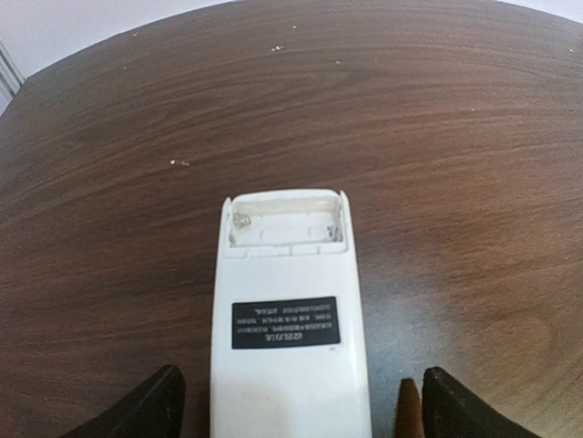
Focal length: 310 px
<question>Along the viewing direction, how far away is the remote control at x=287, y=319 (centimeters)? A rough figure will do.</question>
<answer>10 centimeters, roughly.</answer>
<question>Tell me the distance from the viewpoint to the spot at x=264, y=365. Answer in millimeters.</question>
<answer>The depth is 93 millimeters.</answer>
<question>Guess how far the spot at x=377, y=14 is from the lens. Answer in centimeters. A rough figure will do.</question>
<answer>Looks like 27 centimeters.</answer>
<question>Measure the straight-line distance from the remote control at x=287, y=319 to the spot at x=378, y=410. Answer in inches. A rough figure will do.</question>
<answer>Roughly 2 inches.</answer>
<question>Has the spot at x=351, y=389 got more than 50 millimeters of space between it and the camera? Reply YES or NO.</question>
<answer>YES.</answer>
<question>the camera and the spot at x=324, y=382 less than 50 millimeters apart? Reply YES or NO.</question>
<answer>NO.</answer>
